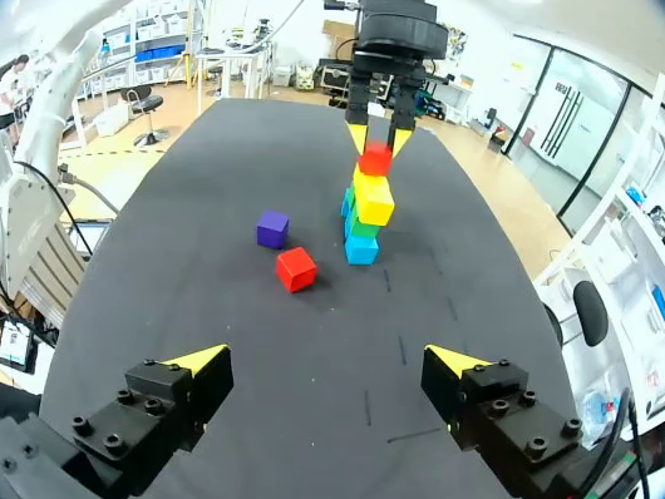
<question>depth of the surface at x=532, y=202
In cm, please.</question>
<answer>257.1cm, roughly.</answer>
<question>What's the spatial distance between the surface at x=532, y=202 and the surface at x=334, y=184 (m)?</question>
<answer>About 3.308m.</answer>
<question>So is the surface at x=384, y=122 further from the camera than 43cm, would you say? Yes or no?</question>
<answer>Yes</answer>
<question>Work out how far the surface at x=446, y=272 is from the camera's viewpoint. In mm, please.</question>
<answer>Roughly 342mm.</answer>
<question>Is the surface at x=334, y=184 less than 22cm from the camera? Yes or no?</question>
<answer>No</answer>
